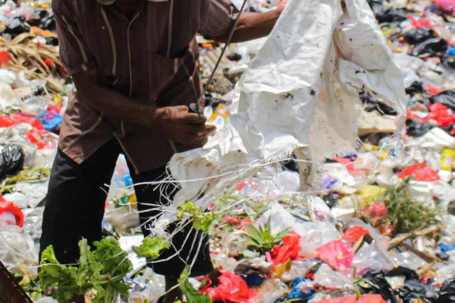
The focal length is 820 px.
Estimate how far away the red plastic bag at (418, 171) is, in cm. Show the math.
Edges: (398, 173), (439, 177)
True size ≈ 23.8 cm
Apparent size = sqrt((439 - 398)^2 + (177 - 173)^2) = 41 px
Distance = focal length * true size / apparent size = 820 * 23.8 / 41 = 476.0 cm
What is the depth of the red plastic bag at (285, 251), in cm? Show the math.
Edges: (270, 254), (299, 242)
True size ≈ 14.0 cm
Apparent size = sqrt((299 - 270)^2 + (254 - 242)^2) = 31 px
Distance = focal length * true size / apparent size = 820 * 14.0 / 31 = 370.3 cm
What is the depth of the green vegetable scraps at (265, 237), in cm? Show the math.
Edges: (242, 235), (289, 227)
True size ≈ 18.9 cm
Apparent size = sqrt((289 - 242)^2 + (235 - 227)^2) = 48 px
Distance = focal length * true size / apparent size = 820 * 18.9 / 48 = 322.9 cm
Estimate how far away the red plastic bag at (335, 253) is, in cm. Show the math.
Edges: (316, 252), (354, 252)
True size ≈ 16.8 cm
Apparent size = 354 - 316 = 38 px
Distance = focal length * true size / apparent size = 820 * 16.8 / 38 = 362.5 cm
